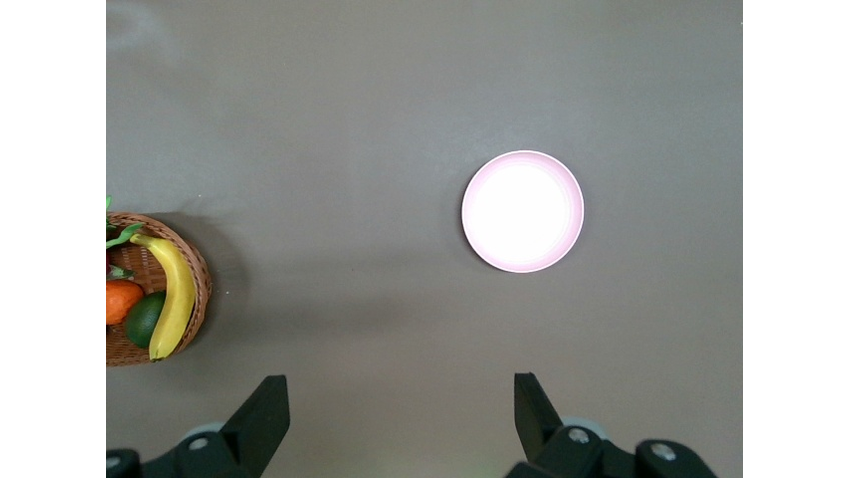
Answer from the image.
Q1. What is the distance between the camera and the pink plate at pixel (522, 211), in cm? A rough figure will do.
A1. 64 centimetres

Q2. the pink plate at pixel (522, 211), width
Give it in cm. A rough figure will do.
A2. 20 centimetres

